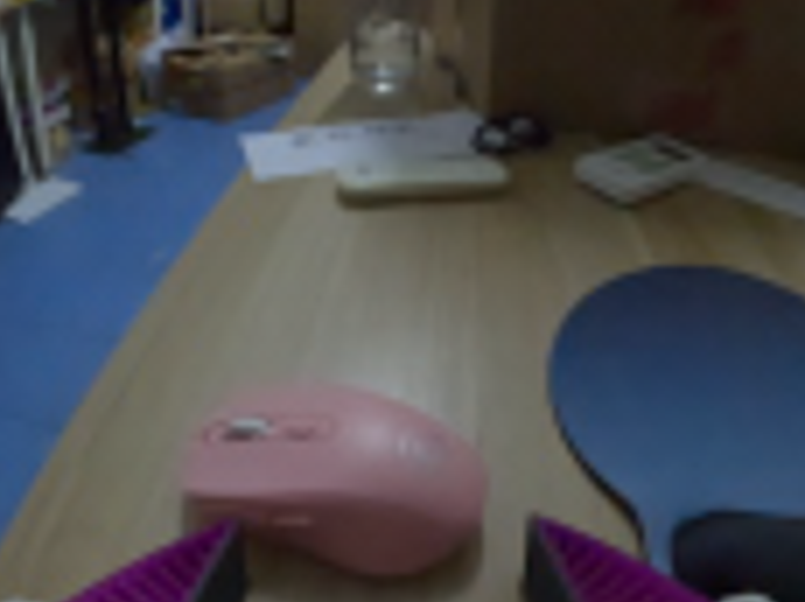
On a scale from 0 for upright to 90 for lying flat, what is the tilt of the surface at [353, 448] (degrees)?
89
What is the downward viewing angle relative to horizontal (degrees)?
36
